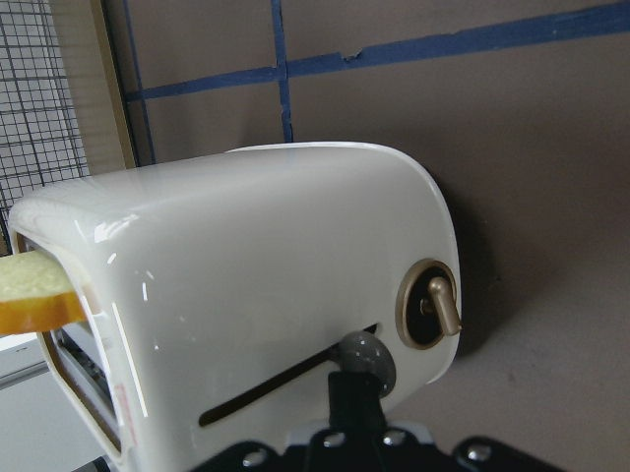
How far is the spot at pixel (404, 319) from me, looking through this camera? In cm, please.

18.7 cm.

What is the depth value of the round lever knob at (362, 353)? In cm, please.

16.4 cm.

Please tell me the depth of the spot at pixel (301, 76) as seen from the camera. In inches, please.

11.3 in.

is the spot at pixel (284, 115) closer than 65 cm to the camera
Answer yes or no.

Yes.

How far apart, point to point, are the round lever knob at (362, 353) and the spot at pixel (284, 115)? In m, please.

0.194 m.

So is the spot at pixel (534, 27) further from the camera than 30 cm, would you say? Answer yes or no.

No.

